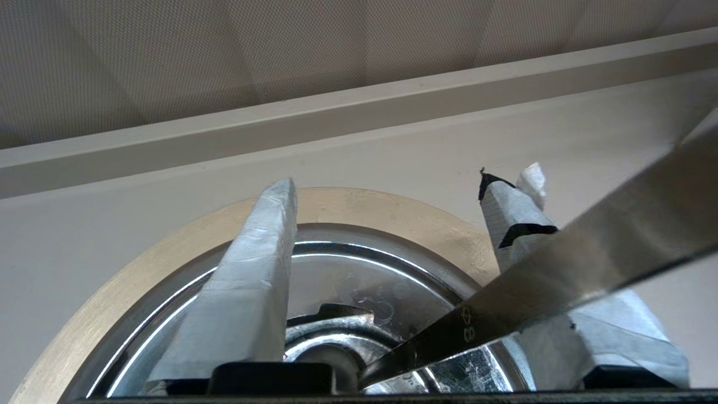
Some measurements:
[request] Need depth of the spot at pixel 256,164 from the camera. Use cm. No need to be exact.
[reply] The camera is 26 cm from the spot at pixel 256,164.
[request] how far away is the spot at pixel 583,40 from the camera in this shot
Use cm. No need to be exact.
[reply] About 28 cm.
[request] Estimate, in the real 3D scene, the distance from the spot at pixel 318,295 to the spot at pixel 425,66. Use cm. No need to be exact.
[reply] Looks like 18 cm.
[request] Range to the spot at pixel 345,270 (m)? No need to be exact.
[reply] Looks like 0.21 m.
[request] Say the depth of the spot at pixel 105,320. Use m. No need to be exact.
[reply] 0.19 m.
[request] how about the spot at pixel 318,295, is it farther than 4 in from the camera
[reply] Yep
